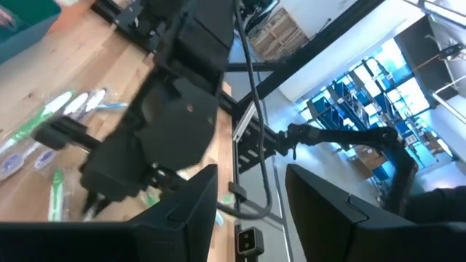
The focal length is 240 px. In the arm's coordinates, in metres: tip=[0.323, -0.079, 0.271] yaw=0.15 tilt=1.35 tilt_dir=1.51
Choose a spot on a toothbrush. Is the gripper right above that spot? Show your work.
Toothbrush: pixel (13, 163)
Where the gripper would land: below the image
Offset right in the image: about -0.120 m
Offset up in the image: about 0.125 m
Image right, in the arm's axes = (cos(yaw), sin(yaw)) = (cos(0.15), sin(0.15)) = (0.989, 0.149)
Image up, in the arm's axes = (-sin(yaw), cos(yaw)) = (-0.149, 0.989)
Move = offset right * image right + offset up * image up = -0.120 * (0.989, 0.149) + 0.125 * (-0.149, 0.989) = (-0.137, 0.106) m
Goal = tip + move = (0.323, -0.079) + (-0.137, 0.106) = (0.186, 0.027) m
Length of the move = sqrt((-0.137)^2 + 0.106^2) = 0.173 m
Lined up (within 0.02 m)? 0.173 >= 0.02, so no
